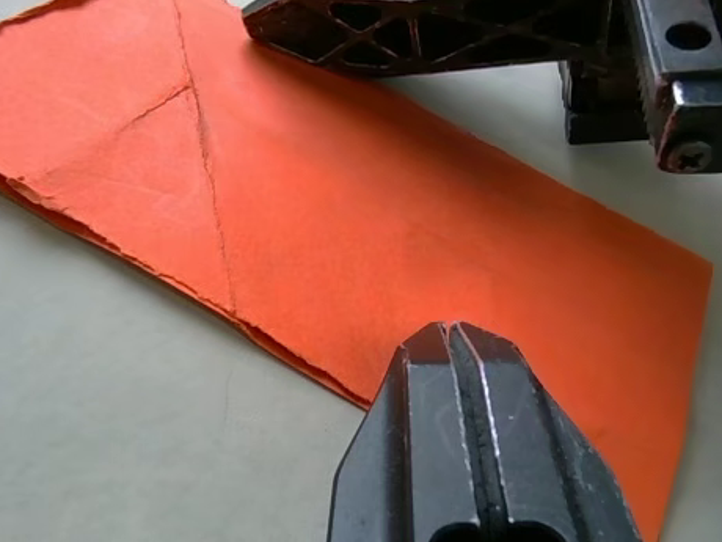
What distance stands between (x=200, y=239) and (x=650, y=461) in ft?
0.28

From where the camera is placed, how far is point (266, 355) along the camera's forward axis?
102 millimetres

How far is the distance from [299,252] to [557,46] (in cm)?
6.3

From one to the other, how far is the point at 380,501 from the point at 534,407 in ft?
0.07

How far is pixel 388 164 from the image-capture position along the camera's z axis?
0.13 meters

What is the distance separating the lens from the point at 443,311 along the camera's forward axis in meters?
0.11

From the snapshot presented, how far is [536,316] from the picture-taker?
0.11 meters

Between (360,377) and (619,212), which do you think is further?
(619,212)

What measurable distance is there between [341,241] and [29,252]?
0.05 meters

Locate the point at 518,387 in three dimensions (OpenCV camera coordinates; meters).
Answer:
(0.018, 0.013, 0.070)

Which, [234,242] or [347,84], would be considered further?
[347,84]

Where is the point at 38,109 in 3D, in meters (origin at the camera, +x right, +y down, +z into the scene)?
(-0.057, -0.029, 0.115)

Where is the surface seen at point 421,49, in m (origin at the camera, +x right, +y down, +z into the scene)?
(0.012, -0.044, 0.124)

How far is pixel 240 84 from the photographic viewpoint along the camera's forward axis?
0.13 metres

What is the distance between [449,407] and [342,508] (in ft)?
0.05

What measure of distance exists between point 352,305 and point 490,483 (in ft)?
0.17

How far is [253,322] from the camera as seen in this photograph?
102 mm

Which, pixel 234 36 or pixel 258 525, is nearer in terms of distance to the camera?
pixel 258 525

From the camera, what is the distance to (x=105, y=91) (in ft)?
0.39

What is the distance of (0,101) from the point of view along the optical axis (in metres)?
0.11

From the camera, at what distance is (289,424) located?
9.7cm
